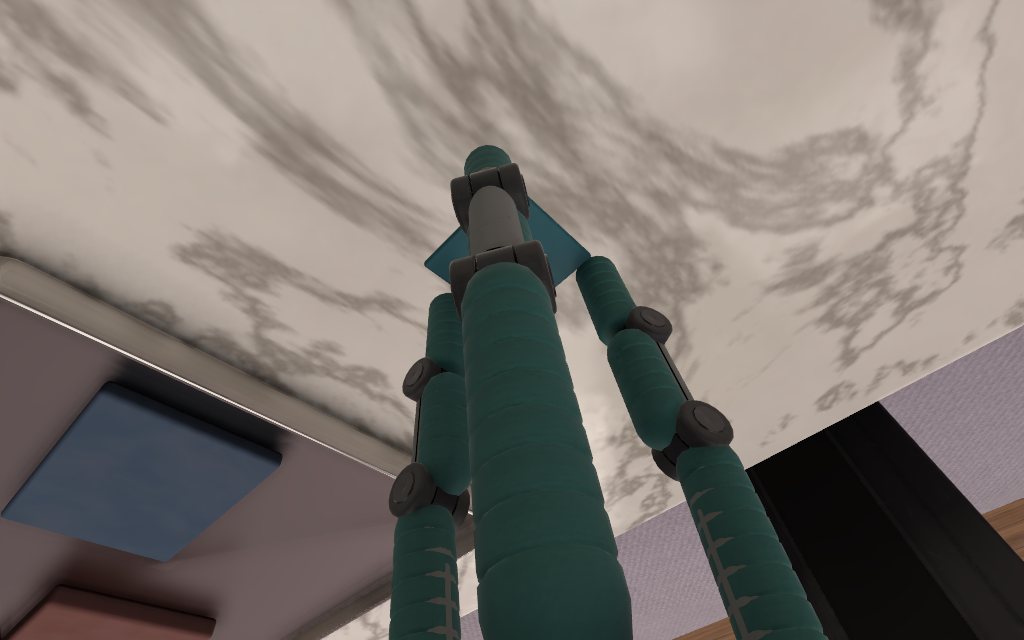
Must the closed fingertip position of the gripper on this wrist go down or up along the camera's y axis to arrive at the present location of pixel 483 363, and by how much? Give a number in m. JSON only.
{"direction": "down", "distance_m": 0.023}

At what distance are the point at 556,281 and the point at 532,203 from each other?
0.035 meters

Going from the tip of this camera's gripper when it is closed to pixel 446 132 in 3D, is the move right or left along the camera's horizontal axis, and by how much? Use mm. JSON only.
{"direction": "left", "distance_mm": 36}

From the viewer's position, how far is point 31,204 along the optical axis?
0.265 m

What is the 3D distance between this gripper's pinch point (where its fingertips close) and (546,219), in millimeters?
22

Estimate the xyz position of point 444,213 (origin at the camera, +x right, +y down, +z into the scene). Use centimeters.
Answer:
(-4.0, -6.3, 29.2)

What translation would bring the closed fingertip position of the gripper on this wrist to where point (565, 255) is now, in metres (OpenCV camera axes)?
(0.019, -0.008, 0.010)

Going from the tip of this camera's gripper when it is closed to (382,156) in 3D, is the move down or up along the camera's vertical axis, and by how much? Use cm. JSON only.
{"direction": "up", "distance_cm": 7.2}

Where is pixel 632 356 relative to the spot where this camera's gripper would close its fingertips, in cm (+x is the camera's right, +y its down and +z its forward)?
(3.4, 2.7, -2.9)

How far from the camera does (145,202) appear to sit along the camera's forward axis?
0.270 meters

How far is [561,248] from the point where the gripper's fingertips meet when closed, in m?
0.022

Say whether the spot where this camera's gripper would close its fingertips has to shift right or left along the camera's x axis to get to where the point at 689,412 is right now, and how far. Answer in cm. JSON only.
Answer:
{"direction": "right", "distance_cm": 4.5}

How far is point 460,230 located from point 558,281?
0.044m

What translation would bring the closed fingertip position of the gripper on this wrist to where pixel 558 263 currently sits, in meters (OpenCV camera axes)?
(0.017, -0.005, 0.012)

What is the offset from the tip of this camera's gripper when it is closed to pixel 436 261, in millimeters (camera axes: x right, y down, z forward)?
(-29, -5, 6)

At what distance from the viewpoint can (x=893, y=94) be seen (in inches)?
10.83

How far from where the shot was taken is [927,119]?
286mm

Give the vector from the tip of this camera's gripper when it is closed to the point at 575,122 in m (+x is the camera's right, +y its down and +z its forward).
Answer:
(0.033, -0.090, 0.092)

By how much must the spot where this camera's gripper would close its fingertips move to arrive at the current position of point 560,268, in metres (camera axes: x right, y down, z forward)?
(0.017, -0.003, 0.014)

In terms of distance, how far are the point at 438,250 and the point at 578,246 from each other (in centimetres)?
5.2
